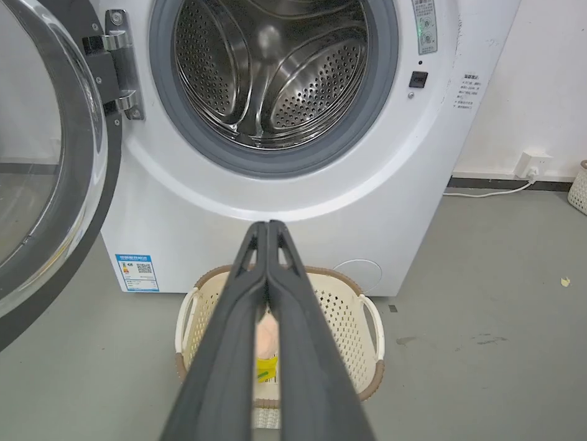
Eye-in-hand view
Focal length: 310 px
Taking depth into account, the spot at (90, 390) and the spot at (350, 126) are 0.625 m apart.
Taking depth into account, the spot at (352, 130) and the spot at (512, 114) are 0.870 m apart.
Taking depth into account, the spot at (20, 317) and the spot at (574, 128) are 1.559 m apart.
